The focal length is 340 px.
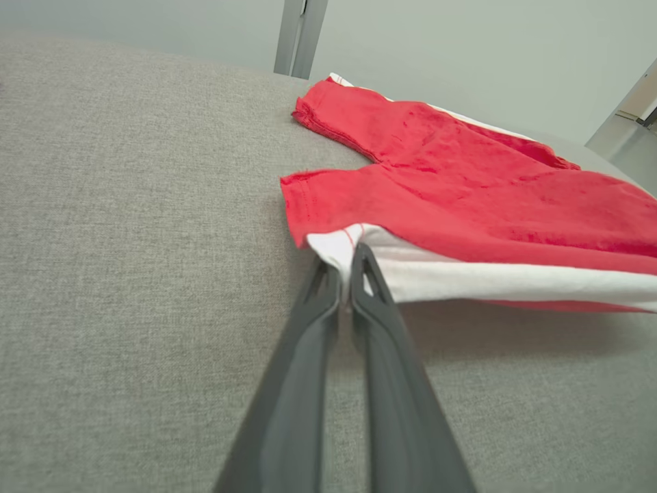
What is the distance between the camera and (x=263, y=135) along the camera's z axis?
0.267m

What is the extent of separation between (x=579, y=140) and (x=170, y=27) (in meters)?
1.169

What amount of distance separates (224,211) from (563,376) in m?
0.232

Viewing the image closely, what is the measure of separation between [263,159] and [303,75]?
0.534 meters

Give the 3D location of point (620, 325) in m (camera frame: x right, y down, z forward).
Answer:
(0.224, 0.061, 0.247)

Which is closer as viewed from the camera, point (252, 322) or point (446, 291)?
point (446, 291)

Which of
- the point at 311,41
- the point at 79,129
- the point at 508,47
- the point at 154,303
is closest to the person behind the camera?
the point at 154,303

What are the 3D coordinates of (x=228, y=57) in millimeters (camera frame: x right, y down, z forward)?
(-193, -365, 627)

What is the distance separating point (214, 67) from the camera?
1.138 feet

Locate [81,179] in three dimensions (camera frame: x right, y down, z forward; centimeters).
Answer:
(-14.2, -3.9, 18.8)

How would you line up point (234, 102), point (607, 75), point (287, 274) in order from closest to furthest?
point (287, 274) < point (234, 102) < point (607, 75)

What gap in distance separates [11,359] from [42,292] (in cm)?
2.9

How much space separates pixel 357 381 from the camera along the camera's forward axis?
162 mm

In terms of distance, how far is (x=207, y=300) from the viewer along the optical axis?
16.4cm

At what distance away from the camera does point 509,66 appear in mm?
781

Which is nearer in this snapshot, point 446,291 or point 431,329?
point 446,291

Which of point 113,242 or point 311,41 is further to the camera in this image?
point 311,41

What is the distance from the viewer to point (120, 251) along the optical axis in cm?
16.6

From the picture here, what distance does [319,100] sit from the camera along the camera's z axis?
1.028ft

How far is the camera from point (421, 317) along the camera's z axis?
195mm

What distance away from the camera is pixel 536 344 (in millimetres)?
210

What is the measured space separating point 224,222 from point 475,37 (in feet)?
2.570

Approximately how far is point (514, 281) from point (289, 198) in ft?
0.428
